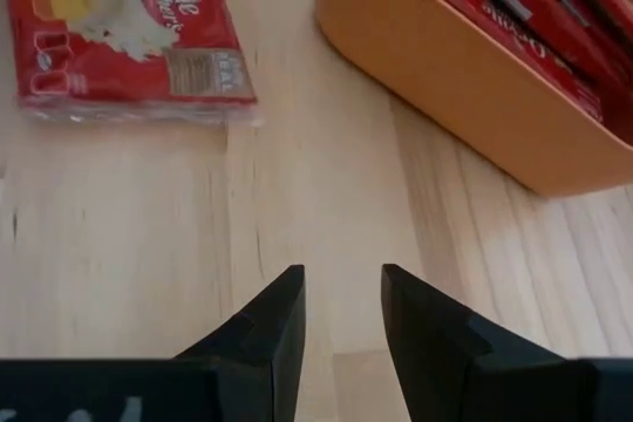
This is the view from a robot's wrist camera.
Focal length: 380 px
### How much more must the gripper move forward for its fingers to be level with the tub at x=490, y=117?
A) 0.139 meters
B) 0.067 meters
A

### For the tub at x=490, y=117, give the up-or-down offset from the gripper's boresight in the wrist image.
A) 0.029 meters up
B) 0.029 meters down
A

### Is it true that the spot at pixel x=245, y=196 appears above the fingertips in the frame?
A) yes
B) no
A

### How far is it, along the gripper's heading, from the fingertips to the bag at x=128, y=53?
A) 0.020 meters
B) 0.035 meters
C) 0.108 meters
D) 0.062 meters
C

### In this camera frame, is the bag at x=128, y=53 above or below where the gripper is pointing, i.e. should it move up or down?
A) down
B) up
B

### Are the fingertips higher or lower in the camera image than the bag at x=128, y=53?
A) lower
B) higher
A

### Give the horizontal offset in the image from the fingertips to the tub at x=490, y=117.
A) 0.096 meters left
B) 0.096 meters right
B

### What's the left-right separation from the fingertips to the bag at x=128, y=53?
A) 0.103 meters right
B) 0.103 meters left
B

